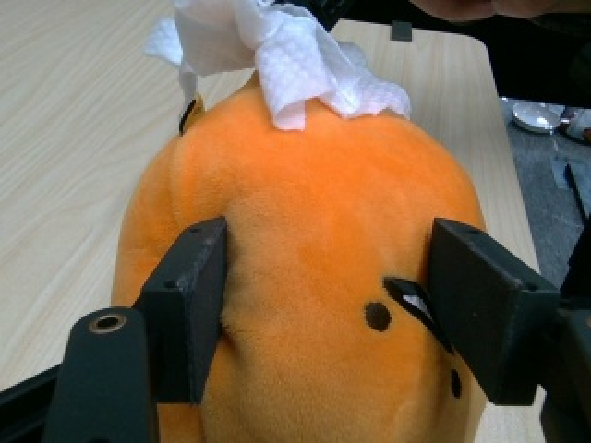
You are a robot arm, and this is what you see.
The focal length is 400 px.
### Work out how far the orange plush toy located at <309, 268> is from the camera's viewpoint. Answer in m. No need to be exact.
It's about 0.09 m away.

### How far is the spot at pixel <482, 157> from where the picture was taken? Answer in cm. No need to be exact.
The camera is 27 cm from the spot at pixel <482, 157>.

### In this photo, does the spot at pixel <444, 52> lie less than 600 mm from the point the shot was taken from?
yep

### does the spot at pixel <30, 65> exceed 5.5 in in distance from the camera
yep

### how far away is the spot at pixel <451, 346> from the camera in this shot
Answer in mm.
Approximately 87 mm.

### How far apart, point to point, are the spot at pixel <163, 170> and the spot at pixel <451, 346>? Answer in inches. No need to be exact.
I'd say 3 in.

